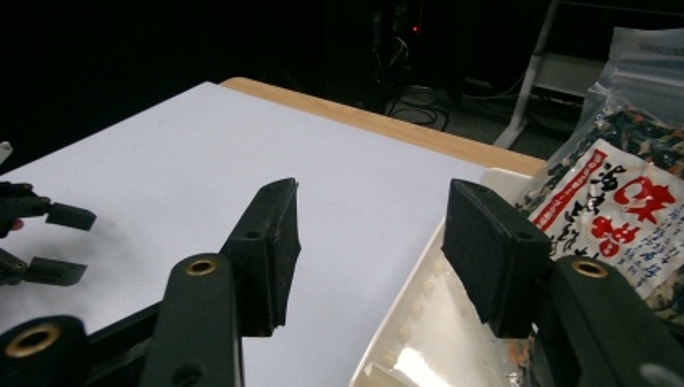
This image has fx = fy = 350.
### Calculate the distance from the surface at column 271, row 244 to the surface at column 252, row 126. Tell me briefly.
~52.8 centimeters

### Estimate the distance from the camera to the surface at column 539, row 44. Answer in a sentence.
Its depth is about 137.0 centimeters.

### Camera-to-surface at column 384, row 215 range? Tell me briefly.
Close to 40.4 centimeters.

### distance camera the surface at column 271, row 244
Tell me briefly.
About 7.4 centimeters.

